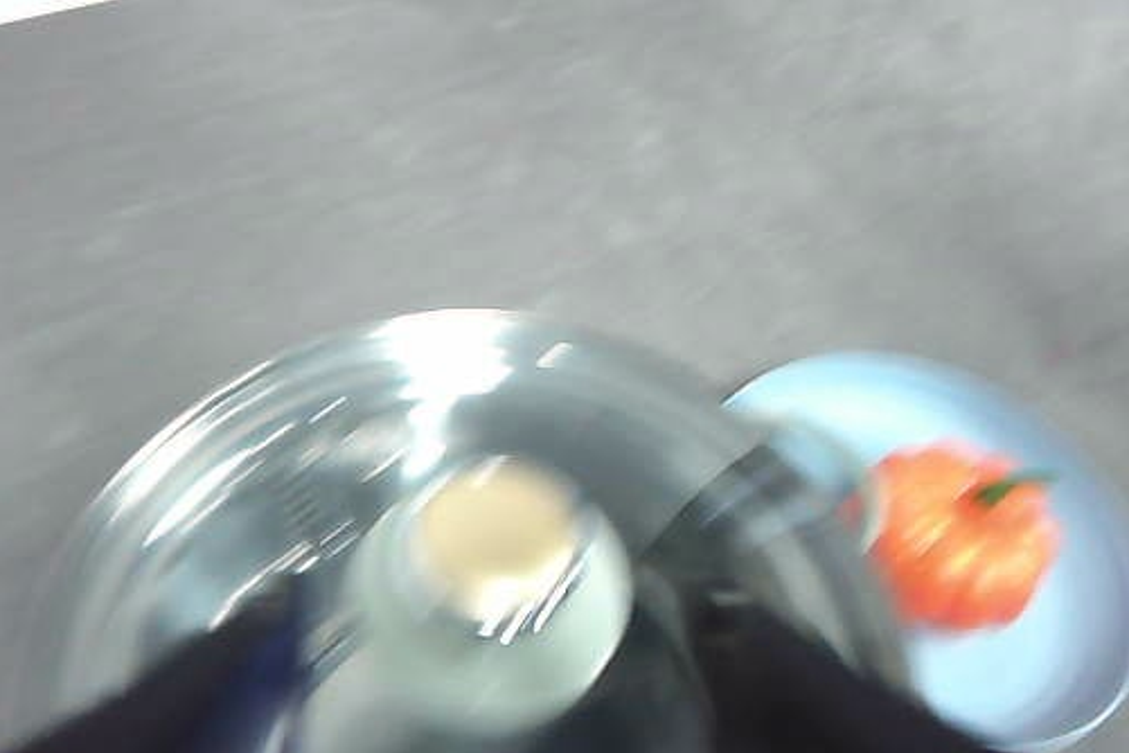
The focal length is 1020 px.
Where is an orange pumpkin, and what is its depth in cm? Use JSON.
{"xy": [965, 546], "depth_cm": 40.9}
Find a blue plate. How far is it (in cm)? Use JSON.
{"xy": [1026, 686], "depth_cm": 43.0}
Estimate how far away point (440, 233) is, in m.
0.58
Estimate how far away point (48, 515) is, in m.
0.45
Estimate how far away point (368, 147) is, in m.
0.62
